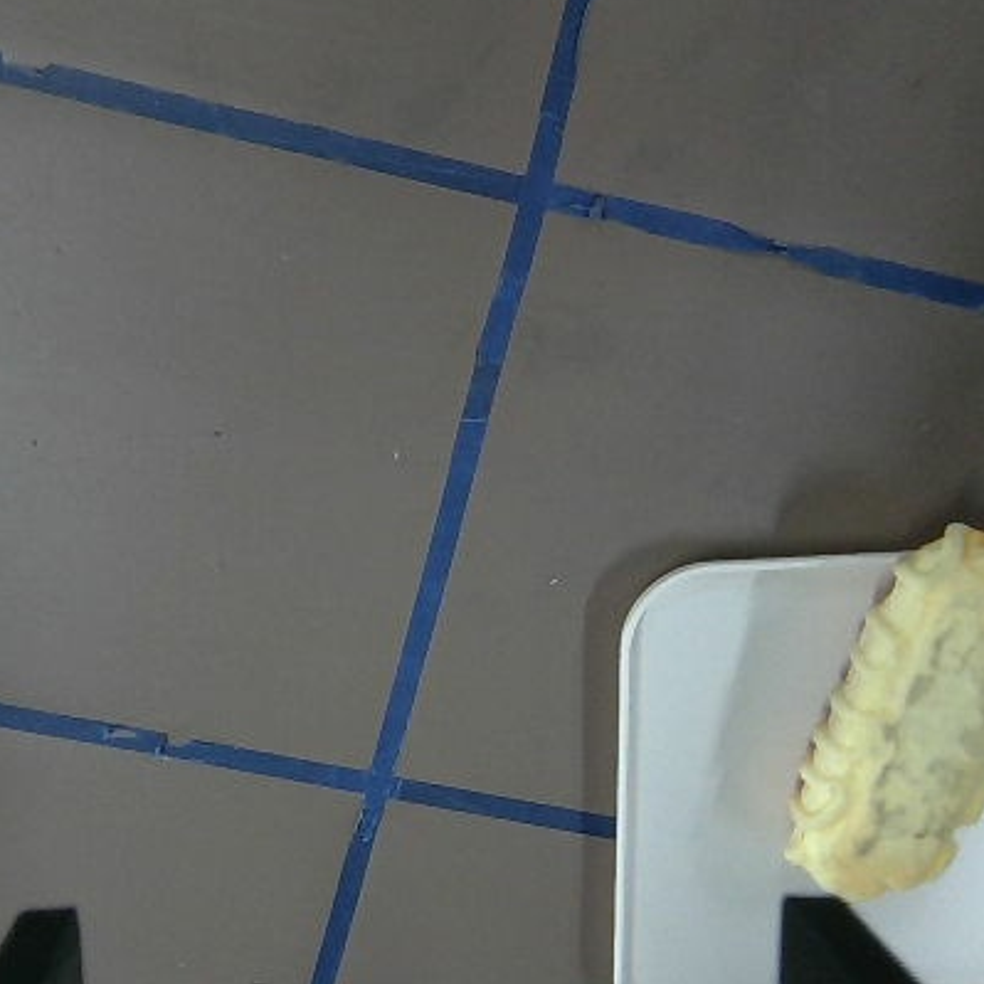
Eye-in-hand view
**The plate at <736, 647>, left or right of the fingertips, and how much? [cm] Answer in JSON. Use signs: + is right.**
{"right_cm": 14.4}

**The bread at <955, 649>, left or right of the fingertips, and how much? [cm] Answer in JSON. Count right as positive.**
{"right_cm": 21.1}

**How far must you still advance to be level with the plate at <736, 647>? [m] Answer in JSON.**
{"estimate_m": 0.292}

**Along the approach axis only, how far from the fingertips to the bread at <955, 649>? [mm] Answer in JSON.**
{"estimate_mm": 254}

